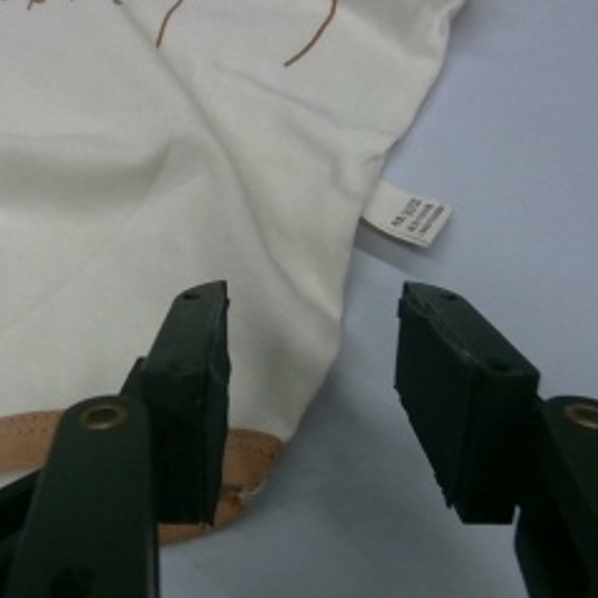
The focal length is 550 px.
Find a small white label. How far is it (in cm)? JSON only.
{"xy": [410, 218], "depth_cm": 14.8}
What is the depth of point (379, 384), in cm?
12.8
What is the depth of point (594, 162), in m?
0.155
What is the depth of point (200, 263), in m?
0.143
